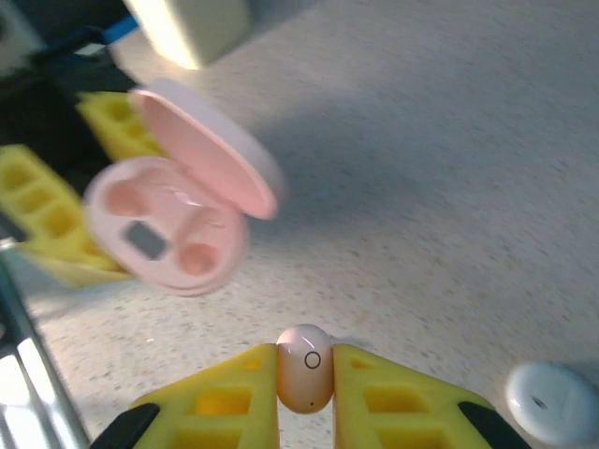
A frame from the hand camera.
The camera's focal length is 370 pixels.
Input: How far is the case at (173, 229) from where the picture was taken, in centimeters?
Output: ~12.7 cm
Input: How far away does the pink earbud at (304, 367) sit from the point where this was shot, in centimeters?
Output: ~8.6 cm
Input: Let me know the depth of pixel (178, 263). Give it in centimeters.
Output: ~12.3 cm
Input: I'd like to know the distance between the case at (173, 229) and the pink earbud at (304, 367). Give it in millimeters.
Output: ~69 mm
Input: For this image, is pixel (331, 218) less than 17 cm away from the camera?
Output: No
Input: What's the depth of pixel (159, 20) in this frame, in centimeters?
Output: ~44.9 cm
